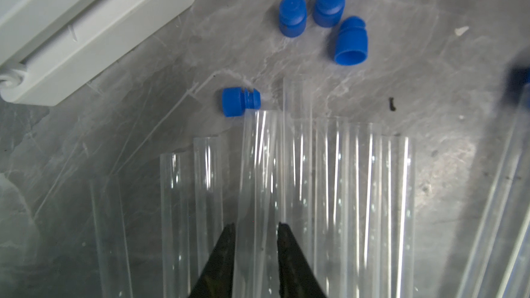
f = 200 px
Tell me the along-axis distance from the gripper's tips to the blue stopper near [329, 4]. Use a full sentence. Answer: The remaining forward travel before the fingers are even with the blue stopper near [329, 4] is 50 millimetres.
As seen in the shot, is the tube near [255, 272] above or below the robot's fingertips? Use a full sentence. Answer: In the shot, the tube near [255, 272] is below the robot's fingertips.
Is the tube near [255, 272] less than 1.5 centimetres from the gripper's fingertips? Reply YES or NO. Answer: NO
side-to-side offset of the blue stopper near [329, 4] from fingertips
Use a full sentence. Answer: The lateral offset of the blue stopper near [329, 4] from the gripper fingertips is 34 millimetres to the right.
